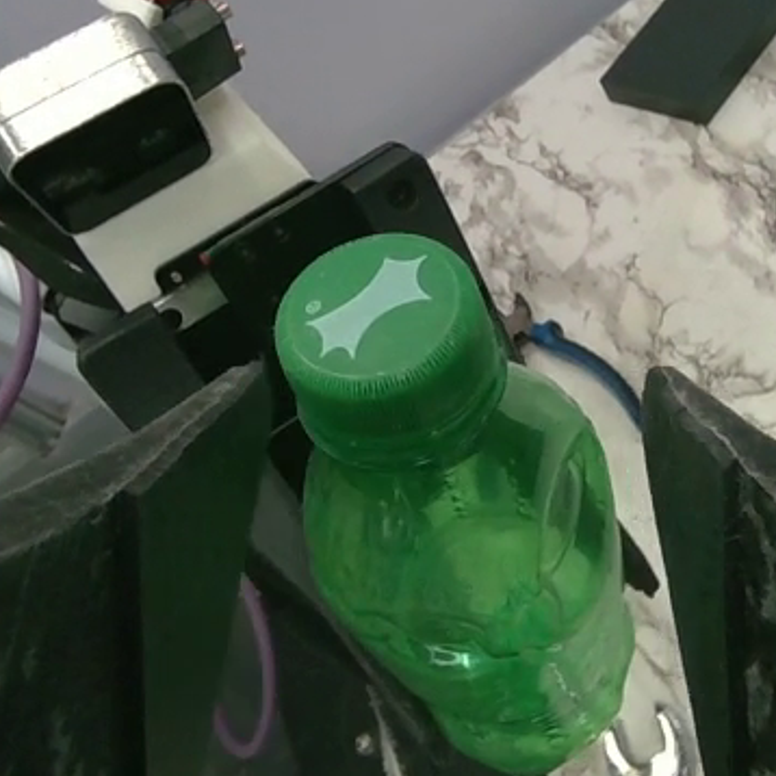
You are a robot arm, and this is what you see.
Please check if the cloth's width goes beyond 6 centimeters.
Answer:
I can't tell, because I don't see any cloth.
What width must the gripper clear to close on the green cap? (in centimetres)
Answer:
2.8 centimeters
